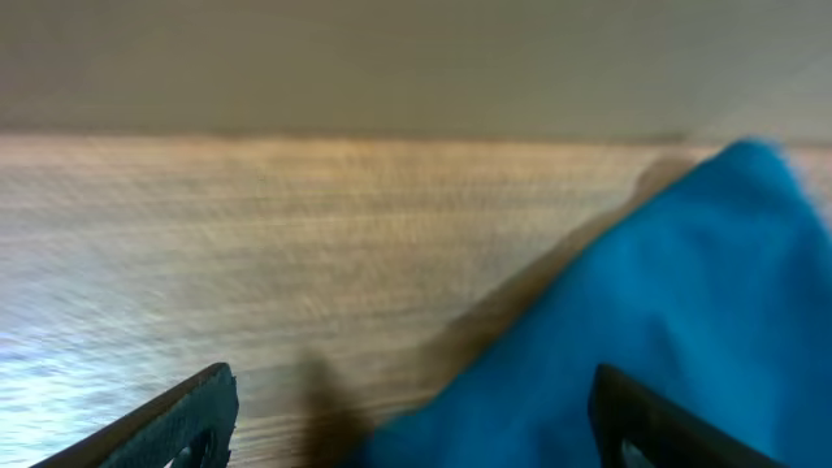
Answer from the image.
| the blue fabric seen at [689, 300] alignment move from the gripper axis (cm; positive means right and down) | 11, 3 |
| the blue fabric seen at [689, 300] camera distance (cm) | 17 |
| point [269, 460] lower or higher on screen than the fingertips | lower |
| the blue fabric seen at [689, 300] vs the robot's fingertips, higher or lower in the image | higher |
